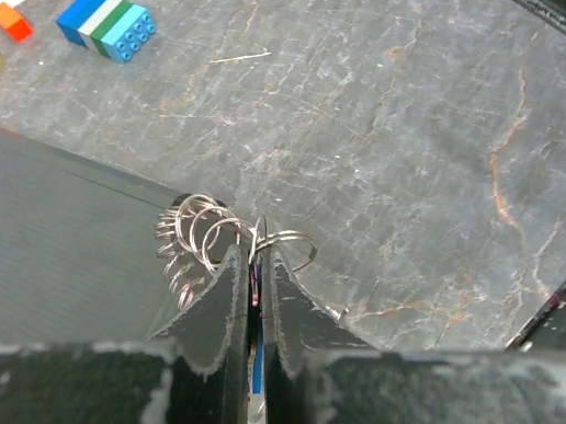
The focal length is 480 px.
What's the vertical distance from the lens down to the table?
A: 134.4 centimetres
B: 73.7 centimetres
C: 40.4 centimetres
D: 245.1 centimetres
C
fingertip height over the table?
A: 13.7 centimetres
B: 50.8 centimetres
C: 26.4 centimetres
C
